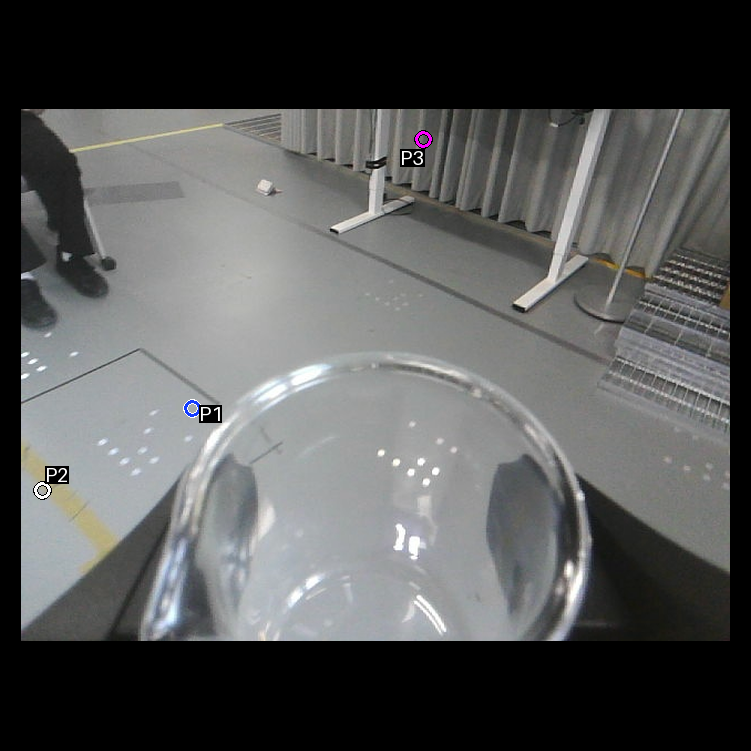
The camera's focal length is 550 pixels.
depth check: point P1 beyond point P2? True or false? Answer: true
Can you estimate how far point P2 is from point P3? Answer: 255 centimeters
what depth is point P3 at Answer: 309 centimeters
